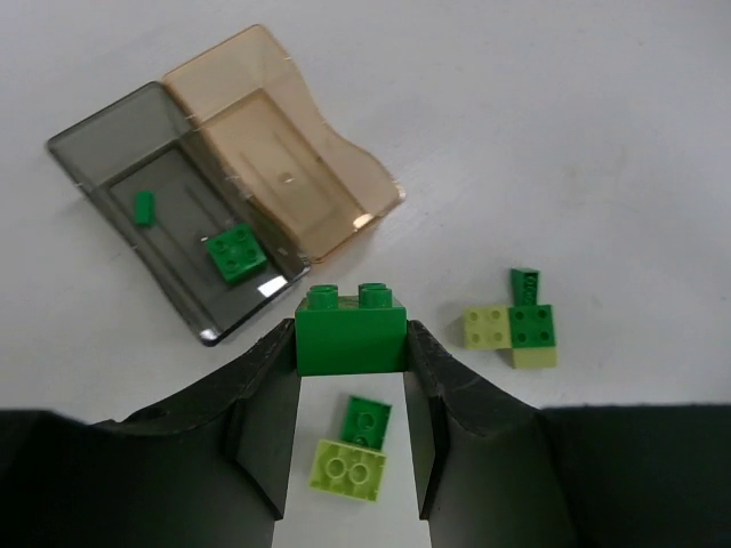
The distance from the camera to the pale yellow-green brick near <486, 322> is 33 centimeters.
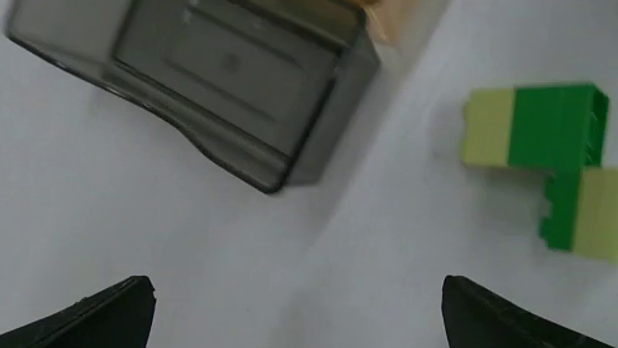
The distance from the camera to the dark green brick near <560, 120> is 18 centimeters.
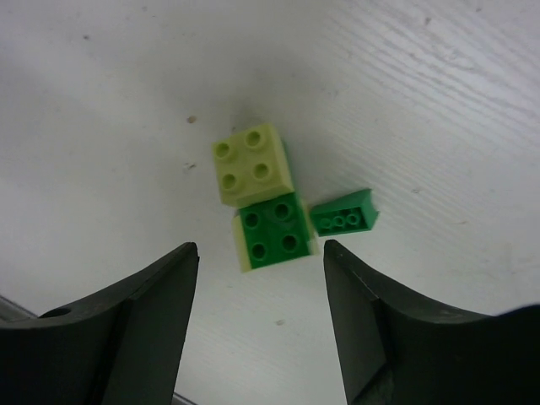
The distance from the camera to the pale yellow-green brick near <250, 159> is 15 centimeters.
